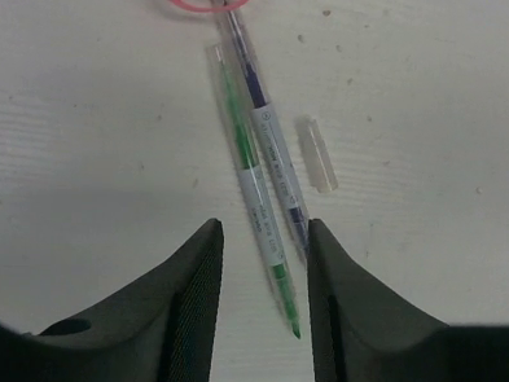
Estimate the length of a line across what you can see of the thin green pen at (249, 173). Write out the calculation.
True span ≈ 14.2 cm
Opposite edges: (215, 45), (293, 331)
Span in the image = √((293 - 215)² + (331 - 45)²) = 296 px
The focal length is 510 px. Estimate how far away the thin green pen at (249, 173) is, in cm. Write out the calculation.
Distance = focal length × true span / span in the image = 510 × 14.2 / 296 = 24.5 cm
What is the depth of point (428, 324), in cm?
7.7
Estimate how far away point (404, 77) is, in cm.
23.5
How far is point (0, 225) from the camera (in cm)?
20.3
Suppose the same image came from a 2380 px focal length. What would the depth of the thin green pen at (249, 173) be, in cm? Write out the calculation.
Distance = focal length × true span / span in the image = 2380 × 14.2 / 296 = 114.2 cm
